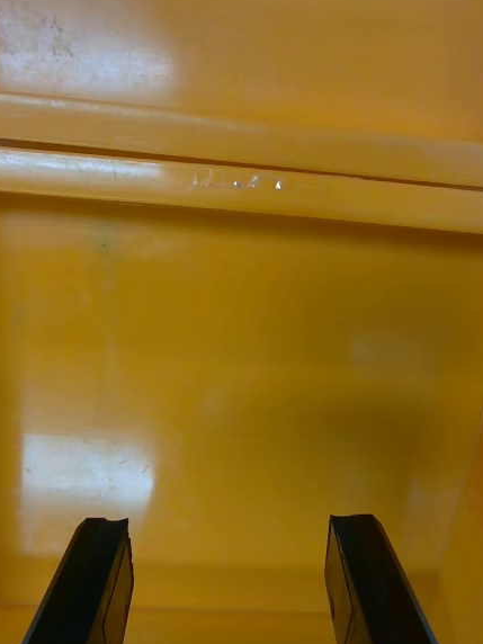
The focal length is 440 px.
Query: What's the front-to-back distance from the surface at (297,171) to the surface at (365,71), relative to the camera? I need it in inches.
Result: 1.9
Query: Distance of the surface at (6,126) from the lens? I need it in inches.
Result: 5.8
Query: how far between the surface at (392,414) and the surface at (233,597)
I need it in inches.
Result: 6.6
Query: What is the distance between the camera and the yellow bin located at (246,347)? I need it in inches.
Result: 9.6
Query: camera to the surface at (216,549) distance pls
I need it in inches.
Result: 11.2
